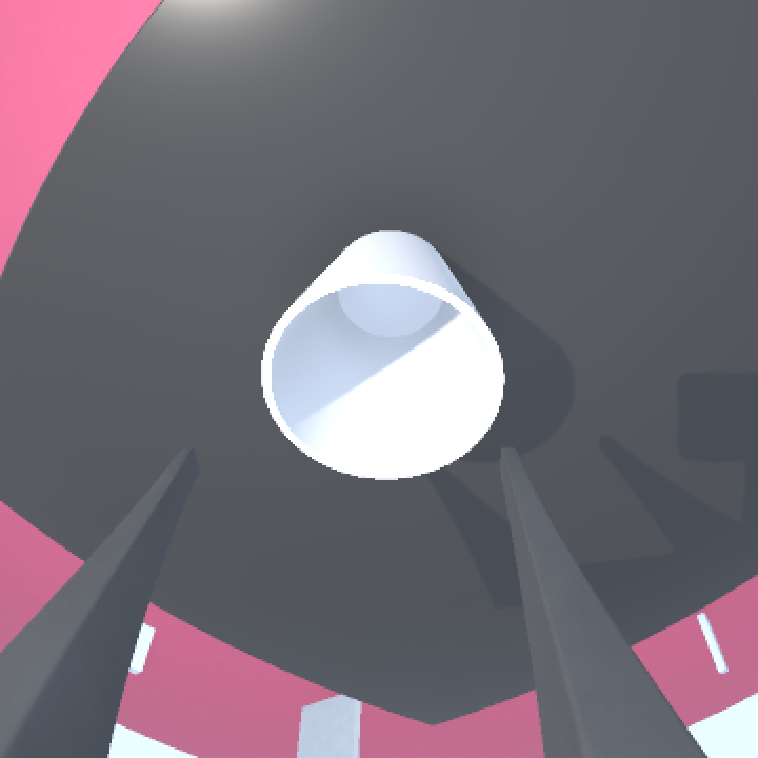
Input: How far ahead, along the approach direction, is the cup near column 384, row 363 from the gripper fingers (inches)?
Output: 4.0 inches
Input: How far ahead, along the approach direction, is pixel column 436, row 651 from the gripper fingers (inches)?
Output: 5.6 inches
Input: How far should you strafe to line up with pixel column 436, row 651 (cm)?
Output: Right by 3.6 centimeters
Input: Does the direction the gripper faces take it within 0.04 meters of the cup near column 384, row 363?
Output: Yes
